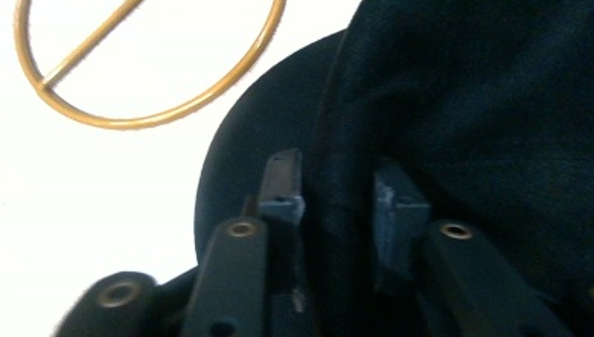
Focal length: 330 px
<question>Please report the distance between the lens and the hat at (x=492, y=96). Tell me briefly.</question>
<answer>In this image, the depth of the hat at (x=492, y=96) is roughly 11.3 cm.</answer>
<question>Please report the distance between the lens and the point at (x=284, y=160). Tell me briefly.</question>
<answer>In this image, the depth of the point at (x=284, y=160) is roughly 9.7 cm.</answer>
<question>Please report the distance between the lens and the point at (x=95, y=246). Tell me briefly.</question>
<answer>In this image, the depth of the point at (x=95, y=246) is roughly 15.9 cm.</answer>
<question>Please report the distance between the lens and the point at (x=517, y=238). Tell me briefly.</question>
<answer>In this image, the depth of the point at (x=517, y=238) is roughly 10.8 cm.</answer>
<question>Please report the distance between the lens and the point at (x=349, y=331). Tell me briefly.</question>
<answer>In this image, the depth of the point at (x=349, y=331) is roughly 8.3 cm.</answer>
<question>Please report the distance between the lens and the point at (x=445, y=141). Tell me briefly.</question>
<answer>In this image, the depth of the point at (x=445, y=141) is roughly 11.6 cm.</answer>
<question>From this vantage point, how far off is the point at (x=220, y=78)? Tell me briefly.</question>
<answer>The estimated depth of the point at (x=220, y=78) from the camera is 16.6 cm.</answer>
